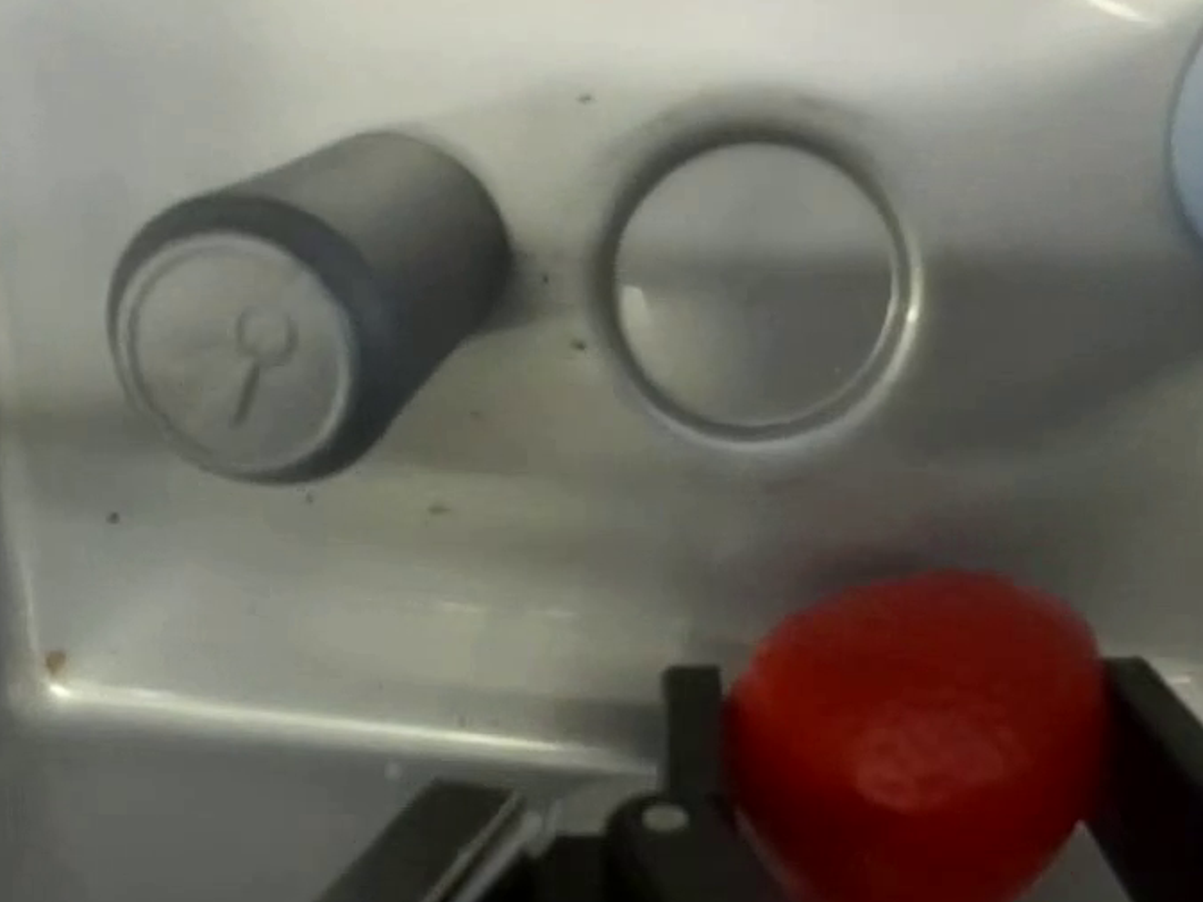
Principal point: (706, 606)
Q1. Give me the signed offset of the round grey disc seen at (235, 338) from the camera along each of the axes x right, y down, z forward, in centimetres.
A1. (-4.4, -2.5, 12.5)

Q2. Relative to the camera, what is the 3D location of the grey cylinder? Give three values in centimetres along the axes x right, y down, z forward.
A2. (-3.6, -3.0, 12.2)

